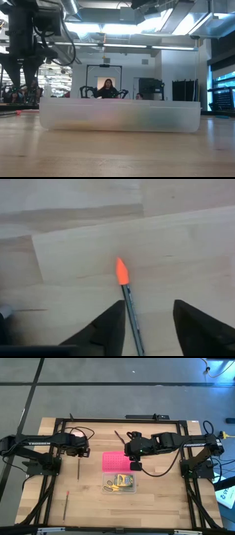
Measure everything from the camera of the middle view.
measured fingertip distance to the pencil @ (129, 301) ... 8.2 cm
